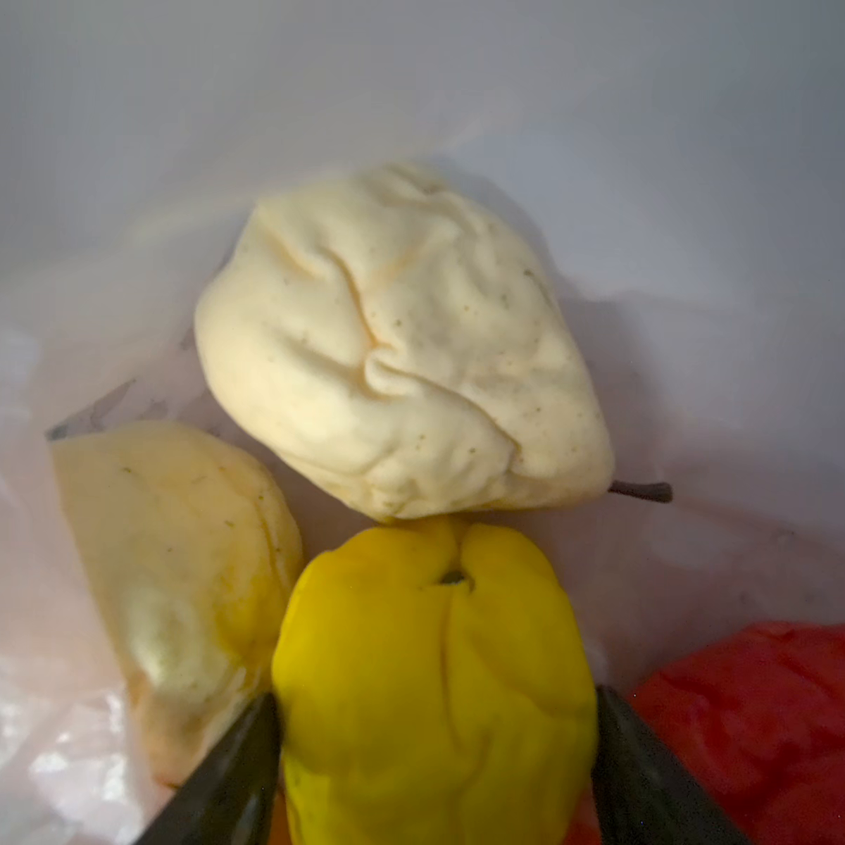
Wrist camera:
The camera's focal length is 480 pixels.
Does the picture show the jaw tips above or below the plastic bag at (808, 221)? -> below
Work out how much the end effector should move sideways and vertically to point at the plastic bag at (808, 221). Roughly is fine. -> right: 10 cm, then up: 8 cm
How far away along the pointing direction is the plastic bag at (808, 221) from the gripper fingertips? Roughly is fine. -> around 6 cm
